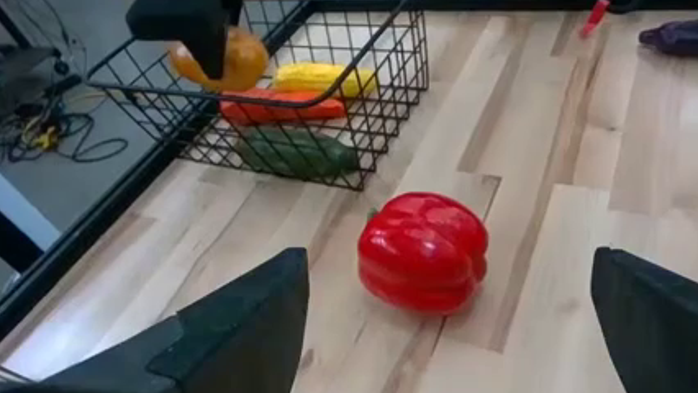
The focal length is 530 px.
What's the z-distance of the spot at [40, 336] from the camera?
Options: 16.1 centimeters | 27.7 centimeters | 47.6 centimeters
47.6 centimeters
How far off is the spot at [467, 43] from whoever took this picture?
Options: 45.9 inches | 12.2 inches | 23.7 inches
23.7 inches
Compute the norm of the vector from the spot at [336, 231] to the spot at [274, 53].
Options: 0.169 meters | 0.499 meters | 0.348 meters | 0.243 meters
0.348 meters
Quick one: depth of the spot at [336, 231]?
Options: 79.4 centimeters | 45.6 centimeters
45.6 centimeters
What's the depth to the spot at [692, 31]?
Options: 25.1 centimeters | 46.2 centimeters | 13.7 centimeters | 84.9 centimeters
46.2 centimeters
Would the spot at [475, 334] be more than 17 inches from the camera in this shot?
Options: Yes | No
No
